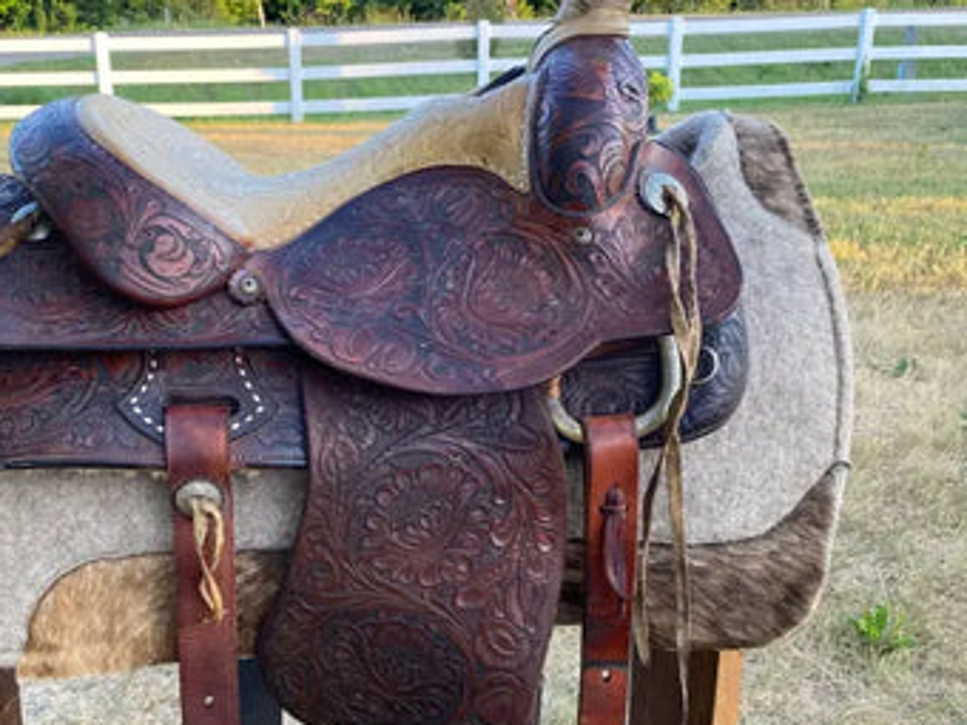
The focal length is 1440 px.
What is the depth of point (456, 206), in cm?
102.0
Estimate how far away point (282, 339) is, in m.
0.994
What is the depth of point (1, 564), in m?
1.013
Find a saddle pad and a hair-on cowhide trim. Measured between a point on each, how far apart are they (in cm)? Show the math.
Saddle pad: pixel (132, 516), depth ≈ 101.8 cm
Hair-on cowhide trim: pixel (720, 595), depth ≈ 104.6 cm
Difference across the image ≈ 42.8 cm
Depth difference = 104.6 - 101.8 = 2.8 cm
Total distance = √(difference across the image² + depth difference²) = √(42.8² + 2.8²) = 42.9 cm
